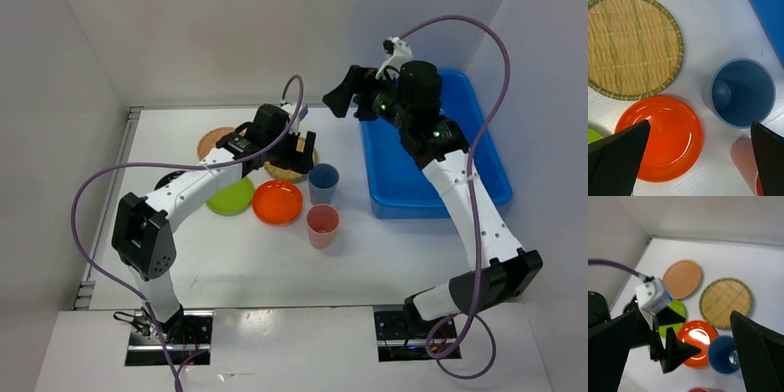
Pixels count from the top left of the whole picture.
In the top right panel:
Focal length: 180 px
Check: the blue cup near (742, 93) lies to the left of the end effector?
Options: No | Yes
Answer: No
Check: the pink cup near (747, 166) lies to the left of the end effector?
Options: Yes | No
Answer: No
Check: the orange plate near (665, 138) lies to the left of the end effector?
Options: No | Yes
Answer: Yes
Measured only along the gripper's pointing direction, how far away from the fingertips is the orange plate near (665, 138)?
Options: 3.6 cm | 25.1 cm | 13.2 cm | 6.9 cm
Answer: 6.9 cm
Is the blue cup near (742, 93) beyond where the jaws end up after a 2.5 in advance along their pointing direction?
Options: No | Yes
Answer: Yes
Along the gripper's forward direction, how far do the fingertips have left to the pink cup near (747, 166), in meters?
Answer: 0.009 m
